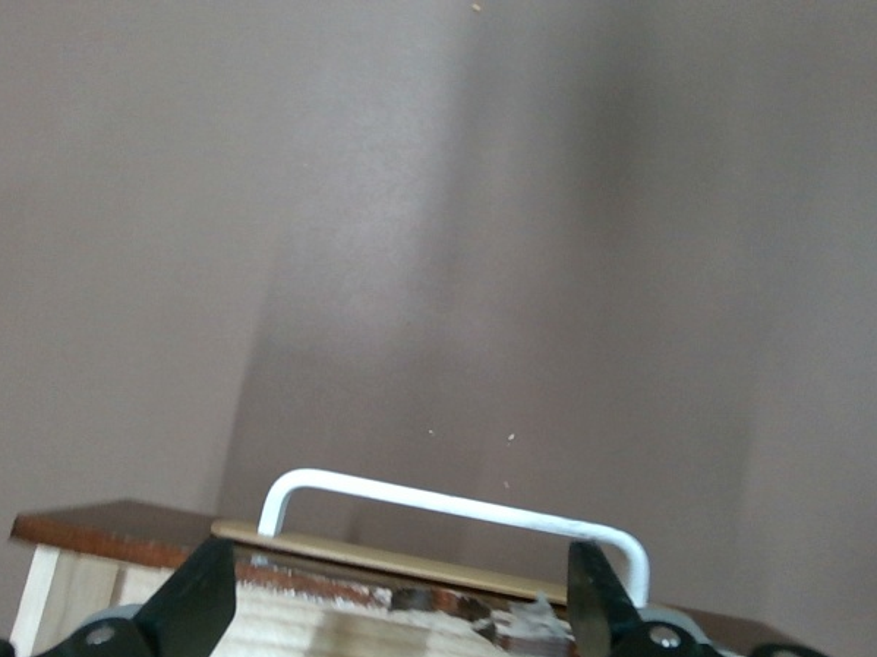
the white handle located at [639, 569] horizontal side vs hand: right
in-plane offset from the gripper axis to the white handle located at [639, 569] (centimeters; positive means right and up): [11.1, -5.4]
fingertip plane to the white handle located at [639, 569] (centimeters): 11.4
